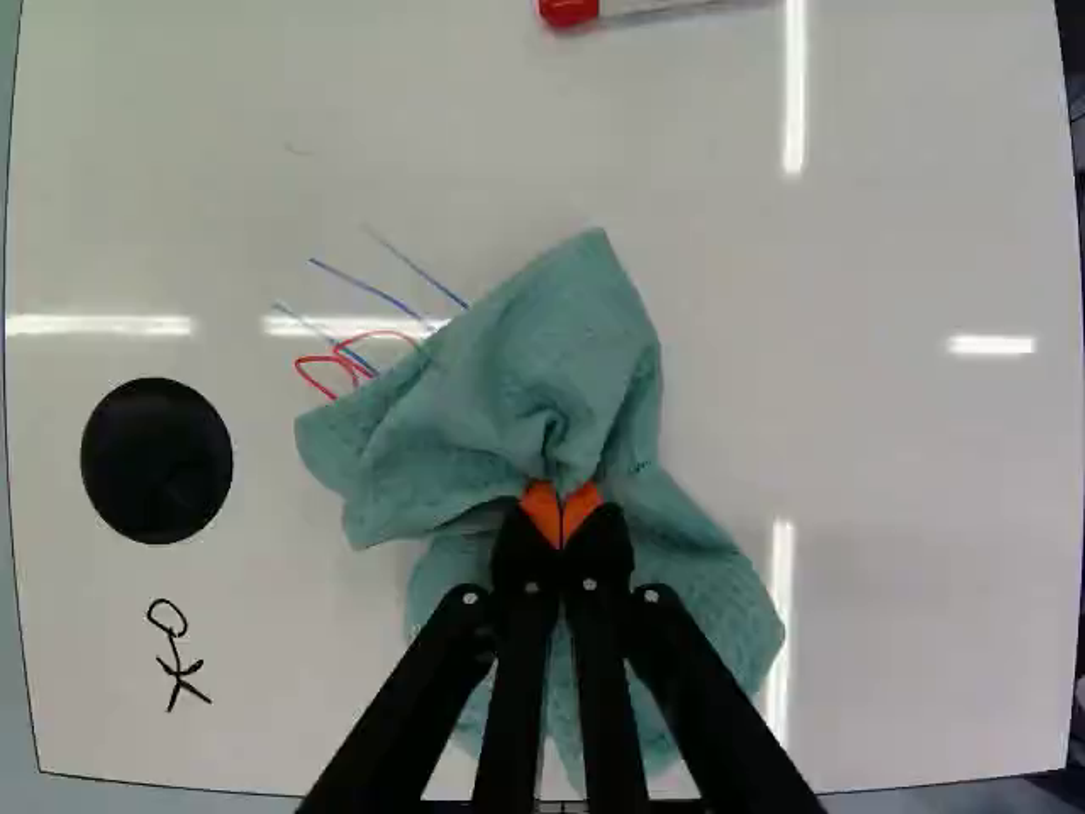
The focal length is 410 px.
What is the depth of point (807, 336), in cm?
21.1
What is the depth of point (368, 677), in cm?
22.1
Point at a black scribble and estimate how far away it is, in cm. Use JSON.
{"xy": [177, 657], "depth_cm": 22.1}
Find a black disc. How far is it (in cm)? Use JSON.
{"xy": [155, 462], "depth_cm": 21.7}
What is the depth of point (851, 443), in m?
0.211
